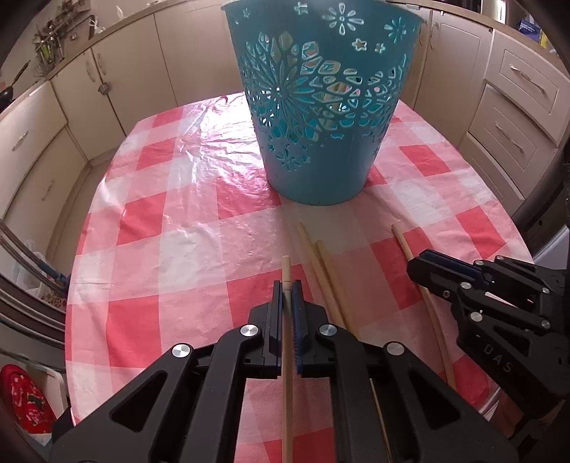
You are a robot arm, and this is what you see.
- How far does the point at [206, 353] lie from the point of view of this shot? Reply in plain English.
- 7.2 centimetres.
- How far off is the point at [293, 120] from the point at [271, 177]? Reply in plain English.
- ~7.2 centimetres
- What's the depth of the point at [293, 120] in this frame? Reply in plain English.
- Depth: 11.9 centimetres.
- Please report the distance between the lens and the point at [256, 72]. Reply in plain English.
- Its depth is about 10.2 centimetres.
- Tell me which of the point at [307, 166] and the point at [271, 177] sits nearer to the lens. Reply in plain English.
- It looks like the point at [307, 166] is nearer.
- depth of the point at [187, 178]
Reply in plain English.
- 21.3 centimetres, roughly.
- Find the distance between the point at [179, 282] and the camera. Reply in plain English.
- I'd say 14.8 centimetres.
